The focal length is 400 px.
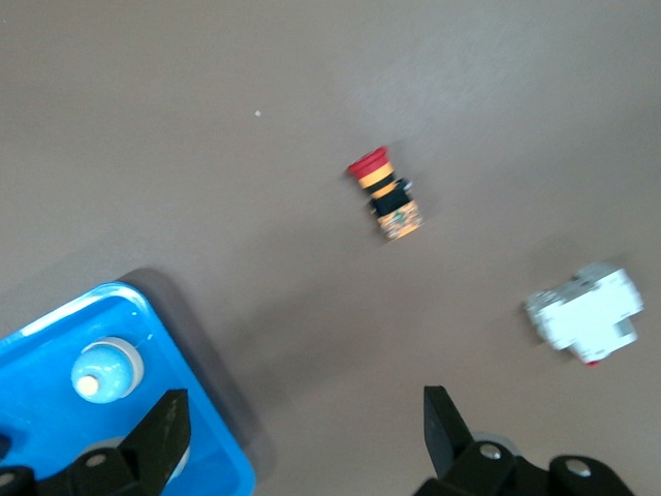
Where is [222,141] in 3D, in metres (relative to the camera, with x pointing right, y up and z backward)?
(-0.103, 0.102, -0.374)

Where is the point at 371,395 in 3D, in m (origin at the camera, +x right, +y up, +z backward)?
(0.040, -0.150, -0.410)

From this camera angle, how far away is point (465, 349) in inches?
15.57

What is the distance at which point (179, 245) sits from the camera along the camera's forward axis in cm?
39.4

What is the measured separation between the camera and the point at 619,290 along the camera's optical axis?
34.1cm

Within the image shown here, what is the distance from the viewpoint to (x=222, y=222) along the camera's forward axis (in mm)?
388

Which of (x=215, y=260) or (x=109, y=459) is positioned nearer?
(x=109, y=459)

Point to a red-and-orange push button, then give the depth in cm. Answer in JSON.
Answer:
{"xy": [384, 193], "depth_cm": 34.7}

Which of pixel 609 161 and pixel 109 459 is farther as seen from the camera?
pixel 609 161

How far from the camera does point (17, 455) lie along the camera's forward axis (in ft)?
1.457

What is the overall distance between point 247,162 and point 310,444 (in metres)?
0.300

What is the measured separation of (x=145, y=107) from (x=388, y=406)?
1.242ft

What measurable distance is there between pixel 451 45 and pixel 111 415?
19.86 inches

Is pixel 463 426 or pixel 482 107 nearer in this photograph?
pixel 463 426

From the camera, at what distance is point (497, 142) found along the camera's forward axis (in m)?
0.358

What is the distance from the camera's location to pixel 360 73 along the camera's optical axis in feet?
1.166

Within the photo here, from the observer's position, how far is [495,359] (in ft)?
1.297

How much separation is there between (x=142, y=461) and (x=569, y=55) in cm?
41.4
